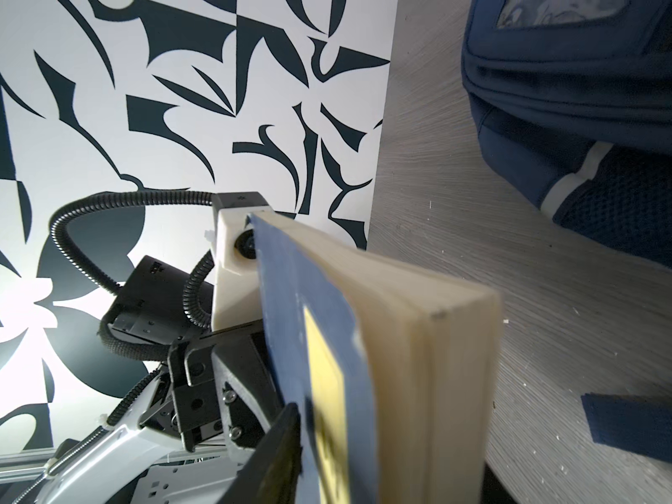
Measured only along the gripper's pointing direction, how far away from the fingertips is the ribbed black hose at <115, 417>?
12.1 centimeters
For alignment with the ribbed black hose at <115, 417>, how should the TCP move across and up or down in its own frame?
26.0 centimeters left, 17.7 centimeters down
